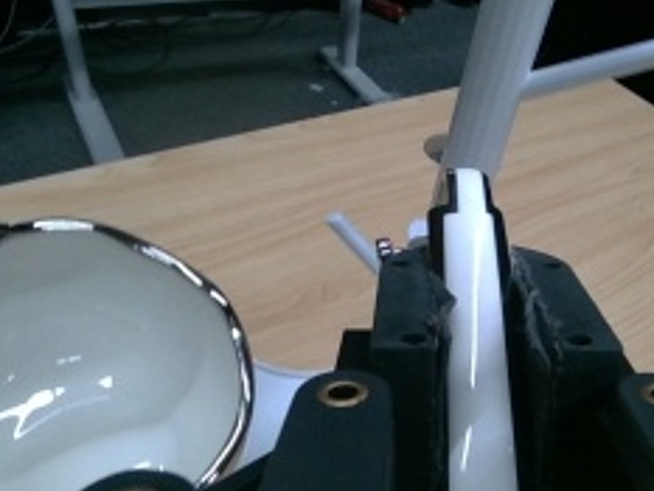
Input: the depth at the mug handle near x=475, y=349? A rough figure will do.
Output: 9 centimetres from the camera.
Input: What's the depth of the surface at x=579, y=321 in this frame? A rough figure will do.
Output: Around 8 centimetres.
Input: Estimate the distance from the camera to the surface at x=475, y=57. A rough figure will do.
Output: Roughly 18 centimetres.
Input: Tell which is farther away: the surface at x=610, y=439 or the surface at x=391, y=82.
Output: The surface at x=391, y=82 is deeper.
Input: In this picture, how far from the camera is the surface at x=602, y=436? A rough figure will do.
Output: I'd estimate 7 centimetres.
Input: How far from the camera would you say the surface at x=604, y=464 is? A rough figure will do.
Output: It's 7 centimetres away.
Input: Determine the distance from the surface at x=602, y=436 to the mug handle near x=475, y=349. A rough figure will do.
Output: About 2 centimetres, straight-line.
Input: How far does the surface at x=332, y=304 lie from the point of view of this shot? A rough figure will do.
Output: Depth: 37 centimetres.
